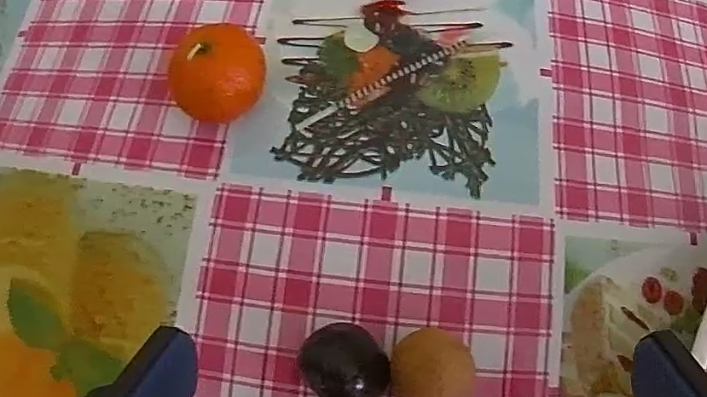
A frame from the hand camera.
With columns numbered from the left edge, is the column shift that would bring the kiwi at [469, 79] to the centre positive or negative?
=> negative
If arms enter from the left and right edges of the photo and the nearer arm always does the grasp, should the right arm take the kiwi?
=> yes
